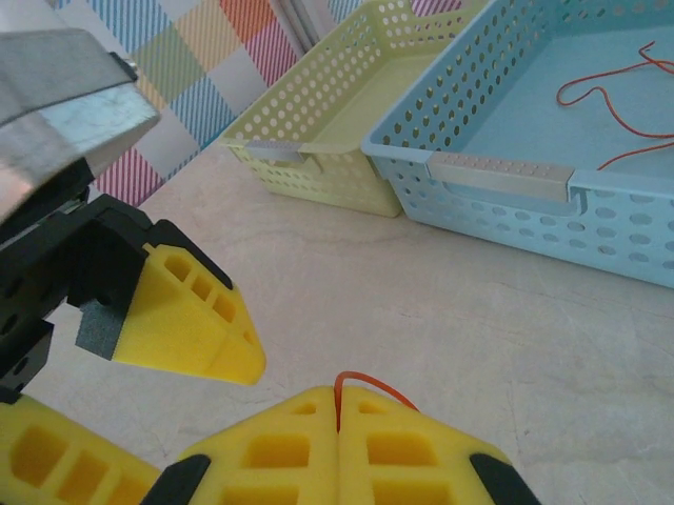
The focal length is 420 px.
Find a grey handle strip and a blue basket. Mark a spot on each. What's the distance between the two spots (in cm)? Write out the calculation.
Grey handle strip: pixel (543, 181), depth ≈ 19.5 cm
Blue basket: pixel (513, 179), depth ≈ 20.7 cm
Difference across the image ≈ 1.0 cm
Depth difference = 20.7 − 19.5 = 1.2 cm
Total distance = √(difference across the image² + depth difference²) = √(1.0² + 1.2²) = 1.6 cm
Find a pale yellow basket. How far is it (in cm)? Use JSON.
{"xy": [363, 63], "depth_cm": 53.6}
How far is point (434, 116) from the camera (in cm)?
33.0
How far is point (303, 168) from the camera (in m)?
0.367
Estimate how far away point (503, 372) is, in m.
0.227
